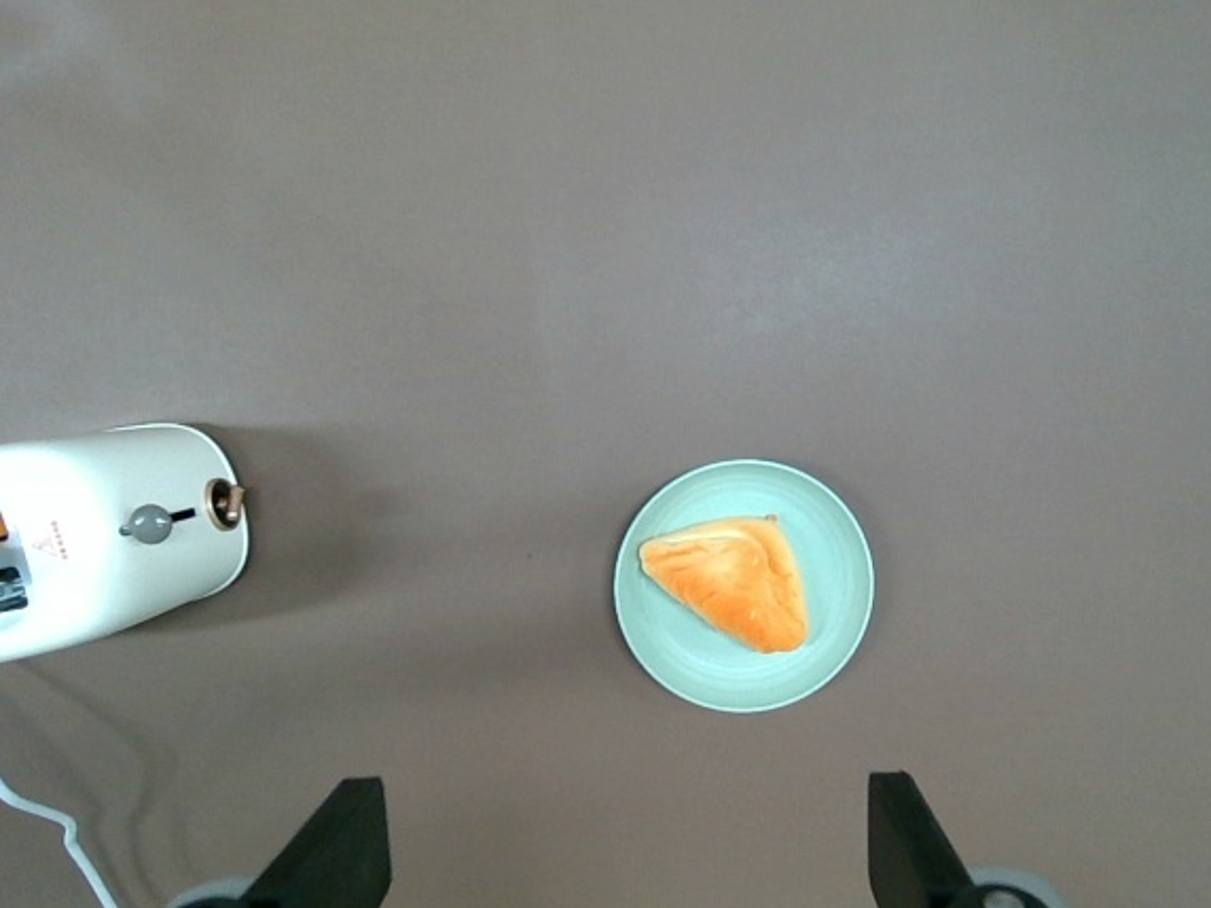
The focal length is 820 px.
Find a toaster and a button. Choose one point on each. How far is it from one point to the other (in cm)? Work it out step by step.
Toaster: pixel (94, 583), depth ≈ 48.2 cm
Button: pixel (149, 523), depth ≈ 49.3 cm
Gap in the image plane ≈ 4.3 cm
Depth gap = 49.3 − 48.2 = 1.1 cm
Total distance = √(gap in the image plane² + depth gap²) = √(4.3² + 1.1²) = 4.4 cm
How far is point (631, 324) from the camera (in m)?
0.62
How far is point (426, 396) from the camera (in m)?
0.63
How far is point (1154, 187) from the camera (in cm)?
61.6
